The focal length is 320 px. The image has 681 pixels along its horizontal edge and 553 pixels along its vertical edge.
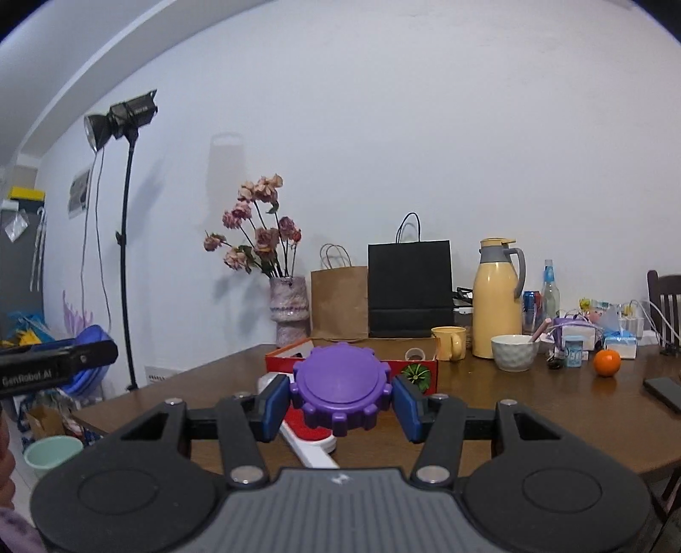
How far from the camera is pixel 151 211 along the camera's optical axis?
4.386ft

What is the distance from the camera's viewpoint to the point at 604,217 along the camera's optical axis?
2.627ft

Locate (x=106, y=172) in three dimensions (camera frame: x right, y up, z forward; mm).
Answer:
(-1490, 849, 1456)

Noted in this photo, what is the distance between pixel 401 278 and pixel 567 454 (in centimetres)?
88.9

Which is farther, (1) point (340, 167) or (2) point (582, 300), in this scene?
(1) point (340, 167)

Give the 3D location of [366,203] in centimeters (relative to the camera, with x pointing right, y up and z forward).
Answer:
(8.4, 35.3, 104.5)

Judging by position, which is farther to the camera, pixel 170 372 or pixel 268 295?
pixel 170 372

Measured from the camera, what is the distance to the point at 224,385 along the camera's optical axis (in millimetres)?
642

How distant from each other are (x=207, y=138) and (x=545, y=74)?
1.493 m

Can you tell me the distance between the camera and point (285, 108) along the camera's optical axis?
110.3cm

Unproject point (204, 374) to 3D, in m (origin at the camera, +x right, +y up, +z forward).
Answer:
(-0.341, -0.169, 0.727)

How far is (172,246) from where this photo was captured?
130.3 cm

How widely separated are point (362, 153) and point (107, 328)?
1.670 metres

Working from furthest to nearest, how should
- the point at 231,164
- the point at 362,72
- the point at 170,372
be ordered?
the point at 170,372 > the point at 231,164 > the point at 362,72

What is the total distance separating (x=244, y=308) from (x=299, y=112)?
0.819 metres

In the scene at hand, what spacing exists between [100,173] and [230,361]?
173.3cm

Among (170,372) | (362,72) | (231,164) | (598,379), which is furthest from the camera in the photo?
(170,372)

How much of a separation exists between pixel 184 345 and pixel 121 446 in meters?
1.435

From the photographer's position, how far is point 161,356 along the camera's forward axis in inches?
53.81

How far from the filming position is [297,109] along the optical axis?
42.88 inches

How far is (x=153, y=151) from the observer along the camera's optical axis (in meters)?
1.321

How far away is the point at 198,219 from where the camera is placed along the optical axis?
4.099ft

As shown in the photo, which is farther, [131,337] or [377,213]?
[131,337]
